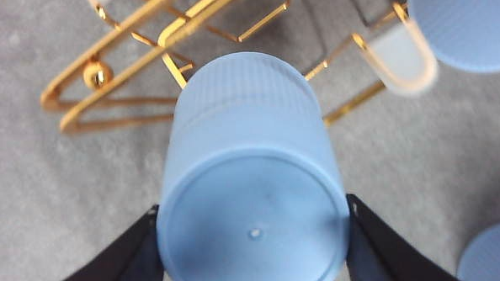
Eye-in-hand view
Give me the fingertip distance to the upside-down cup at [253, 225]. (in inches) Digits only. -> 0.6
